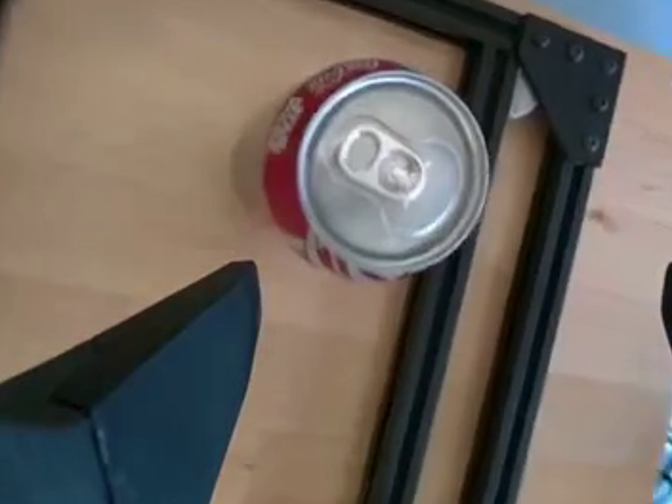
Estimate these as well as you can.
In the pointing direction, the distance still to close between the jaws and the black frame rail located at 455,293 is 0.160 m.
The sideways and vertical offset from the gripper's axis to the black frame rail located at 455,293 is 0.012 m to the right and 0.087 m down.
